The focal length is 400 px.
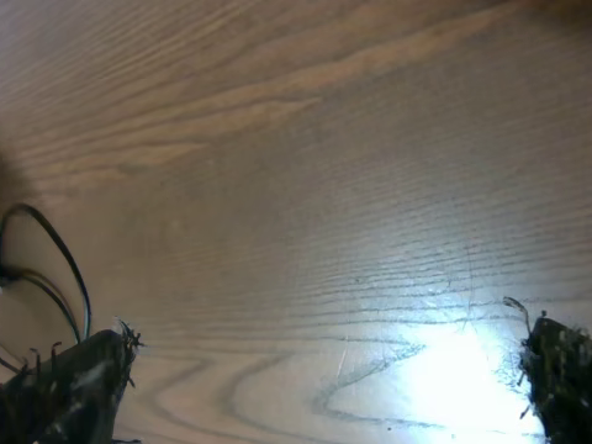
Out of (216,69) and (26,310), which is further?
(26,310)

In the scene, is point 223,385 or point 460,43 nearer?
point 460,43

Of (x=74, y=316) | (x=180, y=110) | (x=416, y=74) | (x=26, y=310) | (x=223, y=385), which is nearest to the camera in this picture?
(x=416, y=74)

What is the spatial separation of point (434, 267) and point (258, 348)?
0.162 metres

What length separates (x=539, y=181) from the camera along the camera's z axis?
0.723 feet

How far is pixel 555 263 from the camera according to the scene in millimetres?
224

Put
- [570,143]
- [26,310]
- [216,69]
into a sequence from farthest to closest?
[26,310] > [216,69] > [570,143]

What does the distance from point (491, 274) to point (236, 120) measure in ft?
0.682

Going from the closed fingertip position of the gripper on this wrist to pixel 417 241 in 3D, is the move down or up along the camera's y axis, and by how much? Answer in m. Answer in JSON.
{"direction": "up", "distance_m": 0.022}

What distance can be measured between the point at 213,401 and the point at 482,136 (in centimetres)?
31.4

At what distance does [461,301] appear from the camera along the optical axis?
25.2 cm

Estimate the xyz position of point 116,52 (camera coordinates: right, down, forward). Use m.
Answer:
(-0.153, -0.145, 0.346)

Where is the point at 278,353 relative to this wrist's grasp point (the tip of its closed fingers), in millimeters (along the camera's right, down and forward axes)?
(-18, 72, 230)

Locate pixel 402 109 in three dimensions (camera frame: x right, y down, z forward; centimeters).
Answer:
(6.7, -7.1, 24.8)

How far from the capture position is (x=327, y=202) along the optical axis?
0.282 metres

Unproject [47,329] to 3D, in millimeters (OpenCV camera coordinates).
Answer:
(-282, 123, 465)

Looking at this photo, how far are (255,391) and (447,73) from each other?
0.939ft

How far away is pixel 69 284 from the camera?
1.417 ft

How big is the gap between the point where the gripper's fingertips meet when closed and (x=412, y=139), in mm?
189

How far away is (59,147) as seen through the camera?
1.313 feet

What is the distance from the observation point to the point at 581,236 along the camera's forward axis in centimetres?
21.6

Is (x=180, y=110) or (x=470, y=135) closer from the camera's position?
(x=470, y=135)

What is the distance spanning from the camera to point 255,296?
0.325 metres

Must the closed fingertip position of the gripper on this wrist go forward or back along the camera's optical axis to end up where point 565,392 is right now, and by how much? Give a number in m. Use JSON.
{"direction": "back", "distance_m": 0.018}

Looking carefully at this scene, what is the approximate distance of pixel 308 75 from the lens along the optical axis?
27.2cm

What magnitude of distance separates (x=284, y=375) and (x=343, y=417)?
5.6 centimetres

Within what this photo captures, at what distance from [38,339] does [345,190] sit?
16.56 inches
